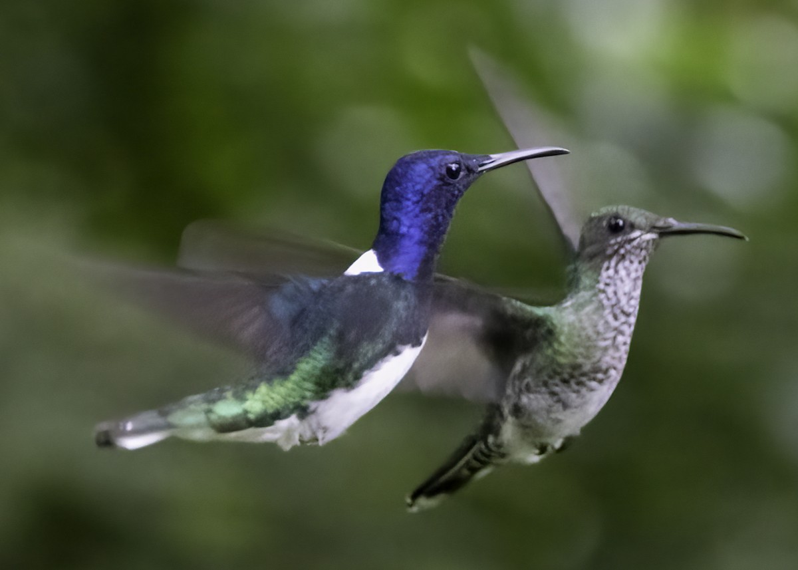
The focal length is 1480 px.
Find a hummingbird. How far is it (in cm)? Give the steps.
Location: (315, 319)
Edges: (98, 443), (554, 147)
Span in pixels = sqrt((554 - 98)**2 + (443 - 147)**2) = 544 px
True span ~ 11.5 cm
Distance from the camera = focal length * true span / span in pixels = 1480 * 11.5 / 544 = 31.3 cm
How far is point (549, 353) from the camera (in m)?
0.340
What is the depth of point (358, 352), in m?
0.312
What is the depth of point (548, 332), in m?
0.339
